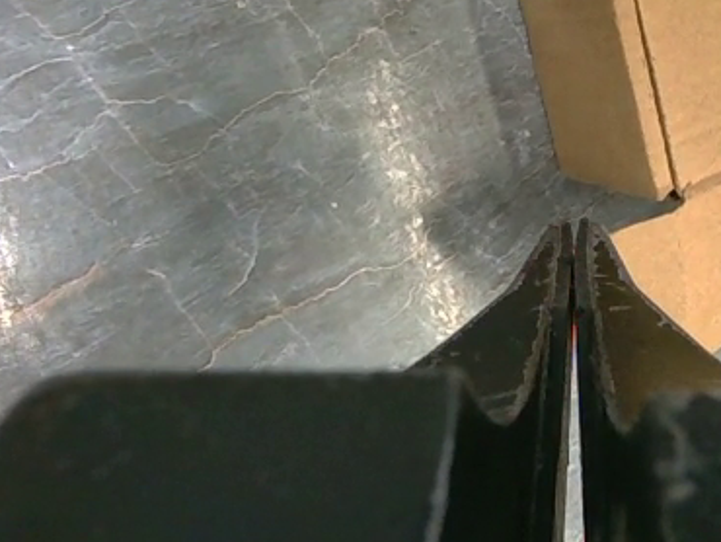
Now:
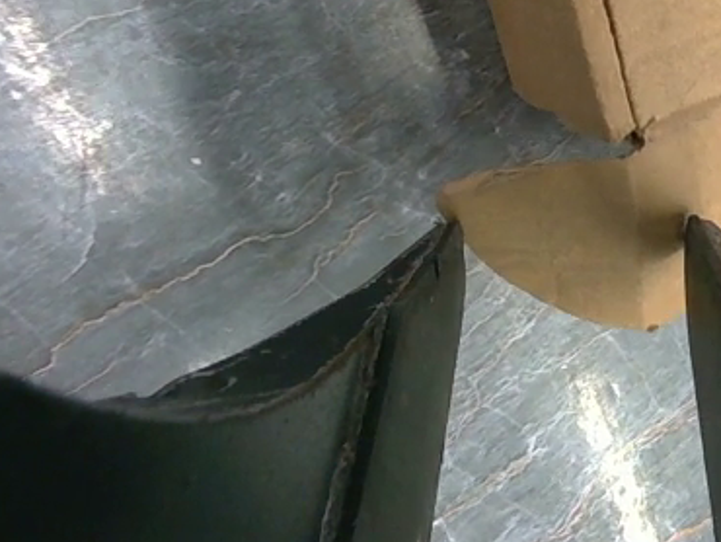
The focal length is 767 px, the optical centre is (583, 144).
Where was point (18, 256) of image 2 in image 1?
[200, 272]
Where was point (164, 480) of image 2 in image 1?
on the gripper
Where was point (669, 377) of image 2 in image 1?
hidden
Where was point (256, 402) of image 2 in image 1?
on the gripper
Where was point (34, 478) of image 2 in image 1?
on the gripper
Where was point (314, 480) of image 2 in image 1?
on the gripper
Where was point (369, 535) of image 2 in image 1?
on the gripper
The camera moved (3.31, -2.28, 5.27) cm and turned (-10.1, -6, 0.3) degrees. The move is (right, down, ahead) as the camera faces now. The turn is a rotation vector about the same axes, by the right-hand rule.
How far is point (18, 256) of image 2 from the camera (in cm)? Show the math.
In image 1: (200, 272)
Lens distortion: too large to triangulate
Depth by eye ~ 14.0 cm
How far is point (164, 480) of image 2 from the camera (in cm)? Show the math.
In image 1: it moves with the camera, so can't triangulate
Depth by eye ~ 4.9 cm
